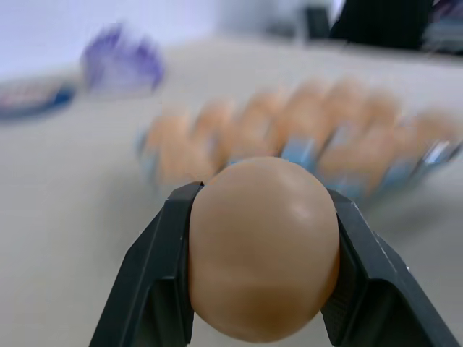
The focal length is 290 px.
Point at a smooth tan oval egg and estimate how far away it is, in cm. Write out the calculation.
Pixel: (264, 233)
Opposite edges: (189, 250), (338, 250)
Size in the image = 338 − 189 = 149 px
Actual size ≈ 3.4 cm
Distance from the camera = focal length × actual size / size in the image = 290 × 3.4 / 149 = 6.6 cm
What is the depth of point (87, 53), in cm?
39.6
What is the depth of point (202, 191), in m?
0.073
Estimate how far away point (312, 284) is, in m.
0.062
